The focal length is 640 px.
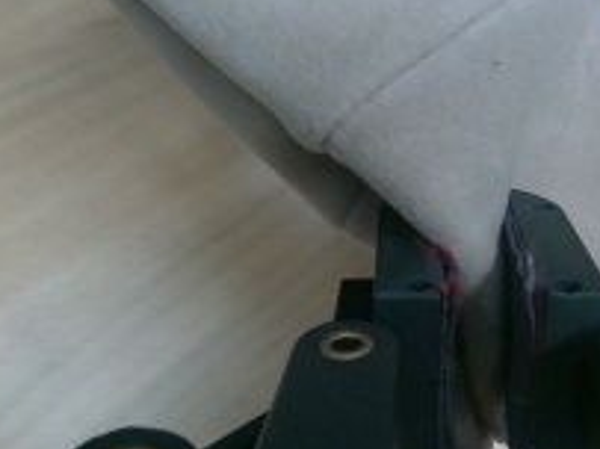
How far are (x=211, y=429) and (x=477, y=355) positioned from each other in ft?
0.366

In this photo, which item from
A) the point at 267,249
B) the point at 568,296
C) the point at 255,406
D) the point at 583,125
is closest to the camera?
the point at 568,296

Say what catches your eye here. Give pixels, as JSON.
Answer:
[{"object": "beige glove", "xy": [370, 4]}]

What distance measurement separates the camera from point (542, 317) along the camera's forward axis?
0.074 metres

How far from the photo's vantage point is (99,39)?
9.61 inches

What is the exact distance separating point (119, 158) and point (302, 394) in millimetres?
173

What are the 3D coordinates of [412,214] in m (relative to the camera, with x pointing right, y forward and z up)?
(0.017, 0.093, 0.002)

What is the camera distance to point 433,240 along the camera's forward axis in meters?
0.093

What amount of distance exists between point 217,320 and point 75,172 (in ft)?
0.226

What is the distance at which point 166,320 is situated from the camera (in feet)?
0.649

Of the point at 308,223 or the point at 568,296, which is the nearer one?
the point at 568,296

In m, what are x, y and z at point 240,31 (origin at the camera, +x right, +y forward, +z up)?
(-0.008, 0.091, 0.027)

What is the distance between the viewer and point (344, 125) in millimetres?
91

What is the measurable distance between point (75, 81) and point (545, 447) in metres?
0.207

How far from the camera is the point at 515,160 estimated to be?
0.332 feet

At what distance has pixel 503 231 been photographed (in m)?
0.094

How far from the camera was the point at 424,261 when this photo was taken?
0.087 m

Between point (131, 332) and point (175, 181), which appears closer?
point (131, 332)
